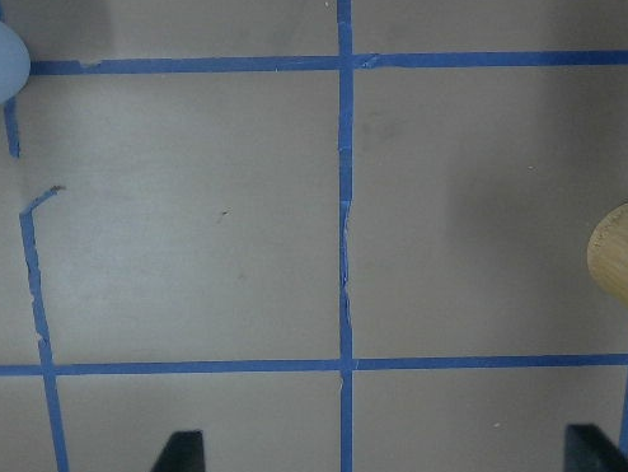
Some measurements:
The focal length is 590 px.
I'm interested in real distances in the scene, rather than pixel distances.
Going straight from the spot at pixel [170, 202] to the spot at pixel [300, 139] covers 11.0 cm.
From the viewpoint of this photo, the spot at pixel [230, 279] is 46.7 cm away.
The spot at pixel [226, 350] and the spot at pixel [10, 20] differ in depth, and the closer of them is the spot at pixel [10, 20].
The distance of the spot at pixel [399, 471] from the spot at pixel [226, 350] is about 18.5 cm.
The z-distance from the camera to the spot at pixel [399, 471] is 51.2 cm.
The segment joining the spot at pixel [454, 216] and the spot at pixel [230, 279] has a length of 18.1 cm.
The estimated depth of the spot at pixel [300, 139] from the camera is 43.4 cm.
